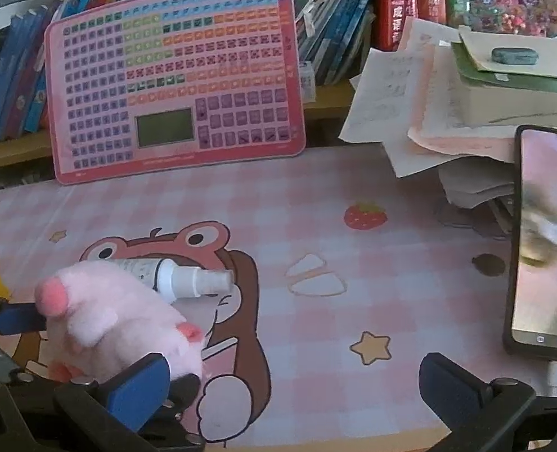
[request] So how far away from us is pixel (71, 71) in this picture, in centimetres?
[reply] 44.7 centimetres
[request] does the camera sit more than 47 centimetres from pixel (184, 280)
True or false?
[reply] false
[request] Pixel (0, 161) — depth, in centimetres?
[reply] 52.5 centimetres
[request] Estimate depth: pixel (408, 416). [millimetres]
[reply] 205 millimetres
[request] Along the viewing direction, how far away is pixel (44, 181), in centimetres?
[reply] 50.1 centimetres
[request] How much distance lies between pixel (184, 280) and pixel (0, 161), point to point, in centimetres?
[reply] 44.7 centimetres
